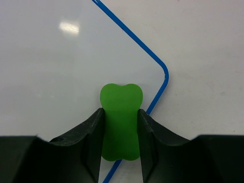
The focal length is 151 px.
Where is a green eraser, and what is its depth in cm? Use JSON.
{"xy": [121, 133], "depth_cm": 13.7}
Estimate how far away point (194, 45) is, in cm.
21.4
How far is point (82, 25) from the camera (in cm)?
27.0
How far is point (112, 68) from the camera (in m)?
0.22
